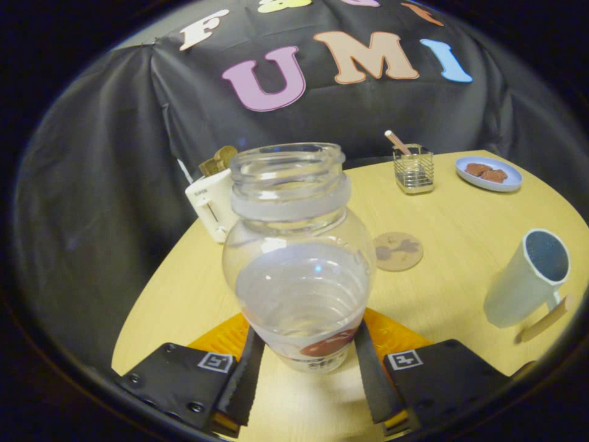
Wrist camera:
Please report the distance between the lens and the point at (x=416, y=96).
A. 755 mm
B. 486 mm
B
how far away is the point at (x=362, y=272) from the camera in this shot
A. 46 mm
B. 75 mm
B
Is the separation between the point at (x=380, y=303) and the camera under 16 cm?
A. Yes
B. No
B
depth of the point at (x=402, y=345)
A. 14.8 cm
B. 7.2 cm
B
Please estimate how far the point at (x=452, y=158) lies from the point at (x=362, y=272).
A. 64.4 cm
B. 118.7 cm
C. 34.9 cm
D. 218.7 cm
A
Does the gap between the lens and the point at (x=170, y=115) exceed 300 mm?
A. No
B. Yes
B
